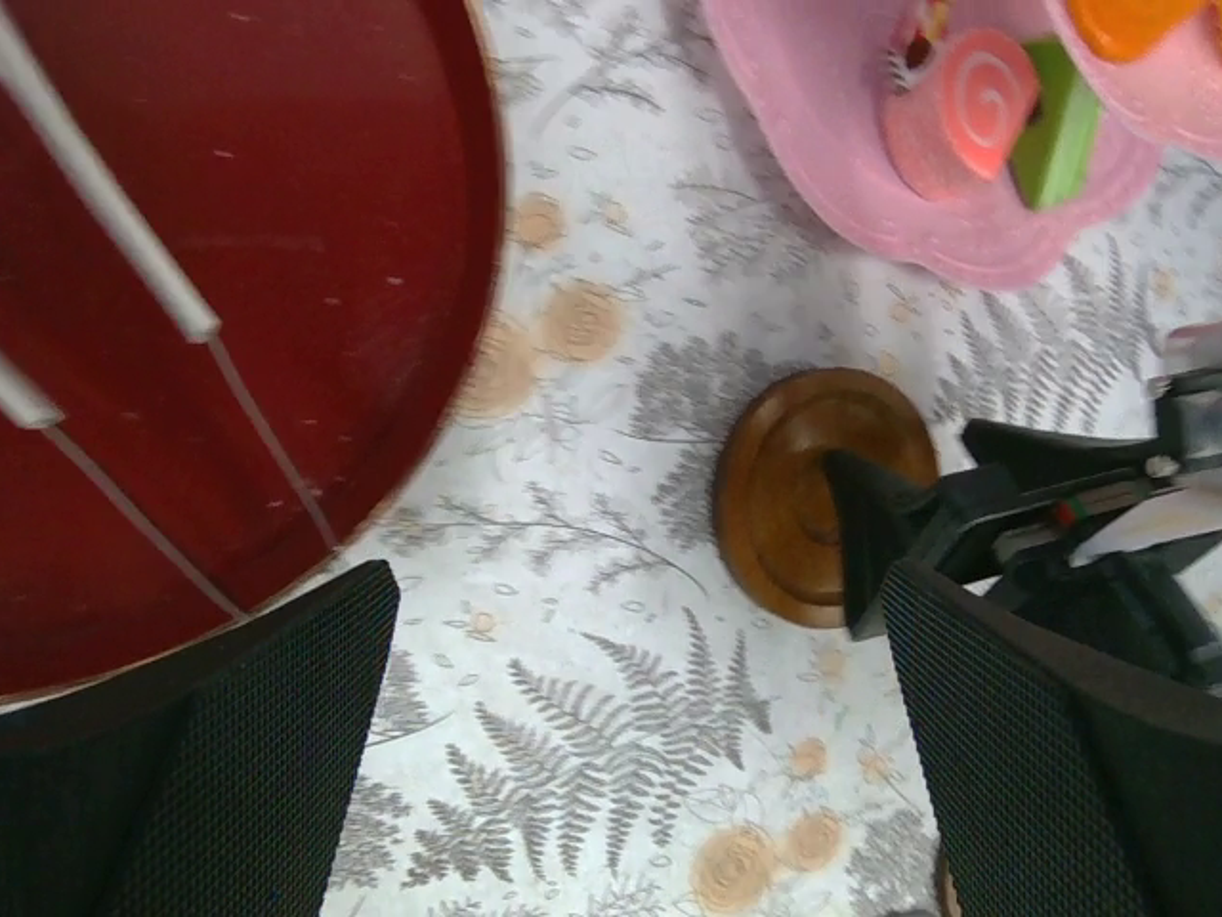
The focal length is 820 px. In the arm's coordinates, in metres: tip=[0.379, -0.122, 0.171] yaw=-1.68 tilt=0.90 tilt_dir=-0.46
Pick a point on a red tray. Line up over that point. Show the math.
Red tray: pixel (289, 123)
Where the gripper would land: (470, 499)
Error right in the image ~ -0.058 m
Error up in the image ~ 0.120 m
Image right, in the arm's axes = (cos(yaw), sin(yaw)) = (cos(-1.68), sin(-1.68)) = (-0.109, -0.994)
Image up, in the arm's axes = (-sin(yaw), cos(yaw)) = (0.994, -0.109)
Move = error right * image right + error up * image up = -0.058 * (-0.109, -0.994) + 0.120 * (0.994, -0.109) = (0.126, 0.045) m
New position = tip + move = (0.379, -0.122) + (0.126, 0.045) = (0.505, -0.077) m
Distance to move = sqrt(0.126**2 + 0.045**2) = 0.134 m
Lined up to begin with (within 0.02 m)? 0.134 >= 0.02, so no
